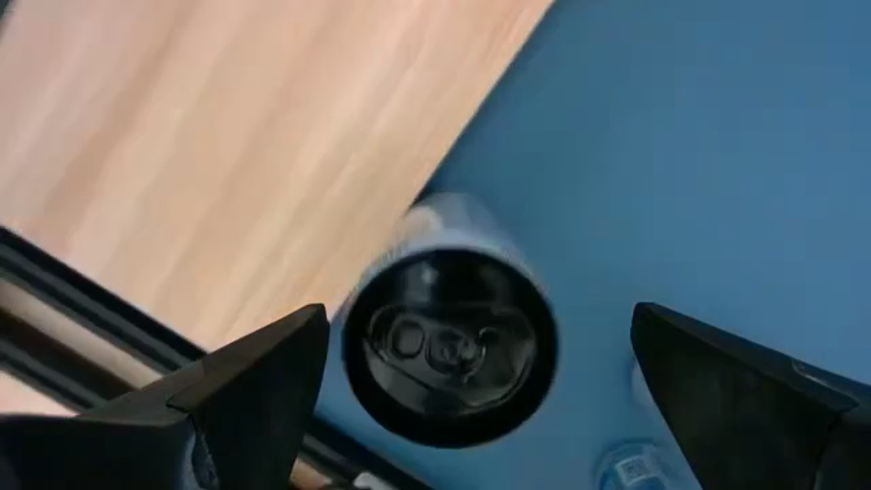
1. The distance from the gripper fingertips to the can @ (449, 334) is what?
0.8 cm
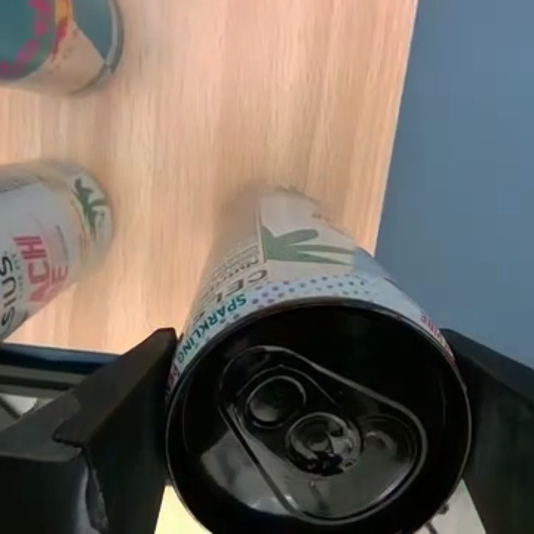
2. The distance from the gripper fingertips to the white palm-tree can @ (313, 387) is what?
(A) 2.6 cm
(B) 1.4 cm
A
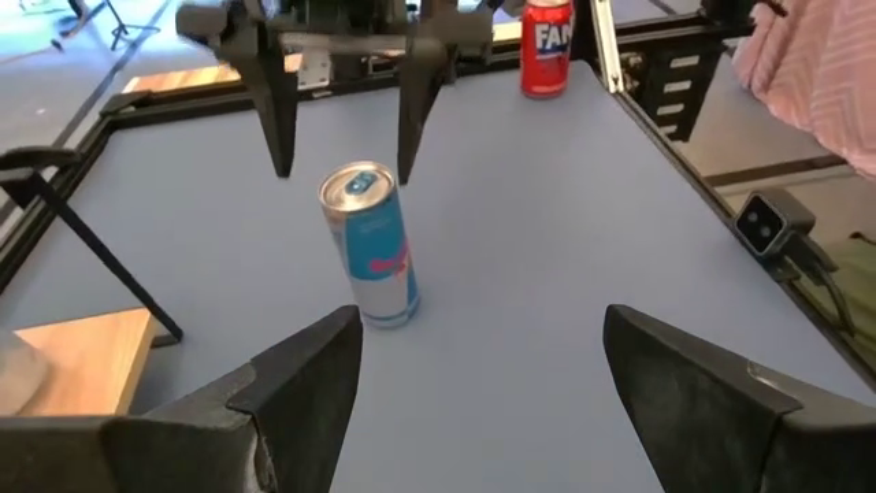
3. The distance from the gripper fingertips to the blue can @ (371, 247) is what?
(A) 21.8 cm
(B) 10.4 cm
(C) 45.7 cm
A
